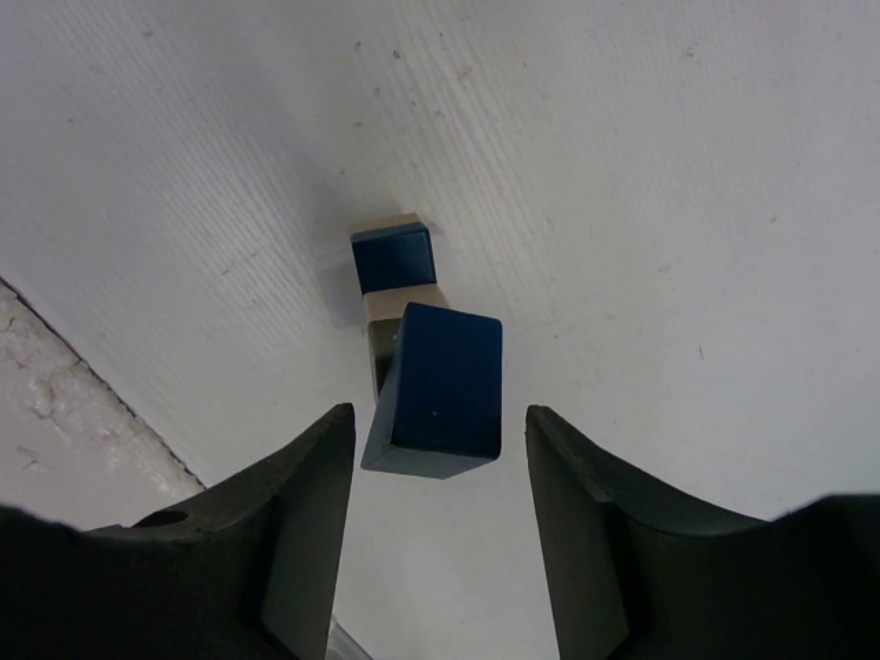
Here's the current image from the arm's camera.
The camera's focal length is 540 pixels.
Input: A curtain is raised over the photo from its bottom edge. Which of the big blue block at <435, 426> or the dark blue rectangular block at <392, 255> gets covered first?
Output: The big blue block.
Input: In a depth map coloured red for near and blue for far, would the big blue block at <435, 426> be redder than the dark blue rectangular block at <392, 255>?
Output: Yes.
